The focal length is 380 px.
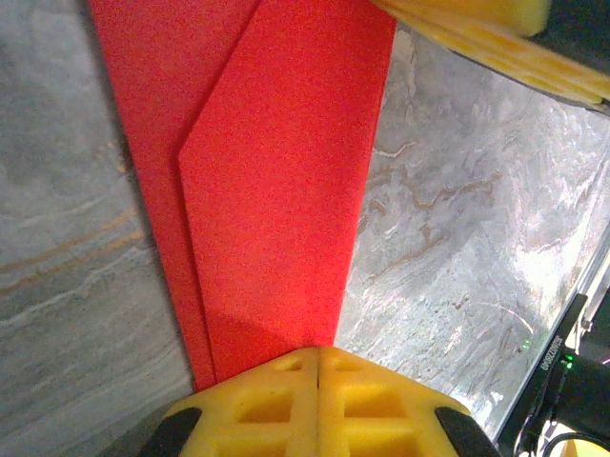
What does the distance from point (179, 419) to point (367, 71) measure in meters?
0.077

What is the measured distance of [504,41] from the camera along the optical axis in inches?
2.42

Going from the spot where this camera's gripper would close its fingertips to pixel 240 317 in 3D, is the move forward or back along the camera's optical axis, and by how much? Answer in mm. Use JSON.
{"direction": "back", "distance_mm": 20}

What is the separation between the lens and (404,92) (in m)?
0.099

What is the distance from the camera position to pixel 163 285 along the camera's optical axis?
0.063 metres

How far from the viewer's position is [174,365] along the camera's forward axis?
0.068 meters

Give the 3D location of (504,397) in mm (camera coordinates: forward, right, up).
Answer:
(255, 134, -116)

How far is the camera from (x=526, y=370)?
28.8 centimetres

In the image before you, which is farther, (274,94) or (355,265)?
(355,265)

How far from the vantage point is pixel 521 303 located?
0.232 metres

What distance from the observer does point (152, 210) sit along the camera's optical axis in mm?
57

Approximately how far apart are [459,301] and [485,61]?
0.102 metres

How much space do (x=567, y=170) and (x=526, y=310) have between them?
0.096 meters

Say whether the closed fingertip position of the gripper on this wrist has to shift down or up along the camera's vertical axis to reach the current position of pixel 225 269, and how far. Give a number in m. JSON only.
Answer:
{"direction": "up", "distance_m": 0.028}

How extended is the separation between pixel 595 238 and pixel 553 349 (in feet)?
0.473

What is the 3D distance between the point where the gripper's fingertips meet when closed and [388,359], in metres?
0.041

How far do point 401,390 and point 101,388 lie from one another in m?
0.051

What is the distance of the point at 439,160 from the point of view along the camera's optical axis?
0.120m

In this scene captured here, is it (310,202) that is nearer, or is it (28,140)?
(28,140)

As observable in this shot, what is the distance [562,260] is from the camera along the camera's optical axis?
29.2 cm

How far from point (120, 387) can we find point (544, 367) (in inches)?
13.79

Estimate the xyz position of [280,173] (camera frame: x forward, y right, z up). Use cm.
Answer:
(7.2, -0.6, 1.1)

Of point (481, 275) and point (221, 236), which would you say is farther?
point (481, 275)

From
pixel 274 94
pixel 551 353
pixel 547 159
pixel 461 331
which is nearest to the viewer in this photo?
pixel 274 94

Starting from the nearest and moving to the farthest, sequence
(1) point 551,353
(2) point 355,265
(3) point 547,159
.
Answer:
(2) point 355,265, (3) point 547,159, (1) point 551,353

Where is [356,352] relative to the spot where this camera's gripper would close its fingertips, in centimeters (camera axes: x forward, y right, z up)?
(1.7, 1.3, -0.1)

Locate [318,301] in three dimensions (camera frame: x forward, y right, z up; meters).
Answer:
(0.088, 0.002, -0.017)
